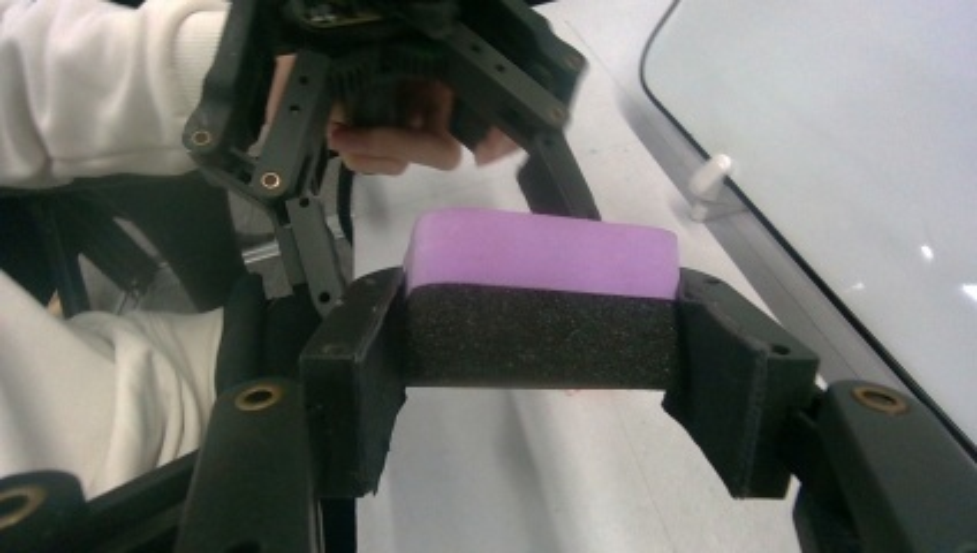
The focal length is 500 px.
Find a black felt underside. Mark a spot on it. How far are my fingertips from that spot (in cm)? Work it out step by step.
Where the fingertips would meet: pixel (527, 305), depth ~ 11.2 cm
Black felt underside: pixel (538, 337), depth ~ 8.7 cm
Ahead = object depth - fingertip depth = 8.7 - 11.2 = -2.5 cm
Right of the fingertips ~ 0.0 cm
Down from the fingertips ~ 0.4 cm
Straight-line distance = sqrt(ahead**2 + right**2 + down**2) = sqrt((-2.5)**2 + 0.0**2 + 0.4**2) = 2.5 cm
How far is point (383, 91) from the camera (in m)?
0.181
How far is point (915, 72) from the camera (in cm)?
17.8
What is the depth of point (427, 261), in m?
0.088
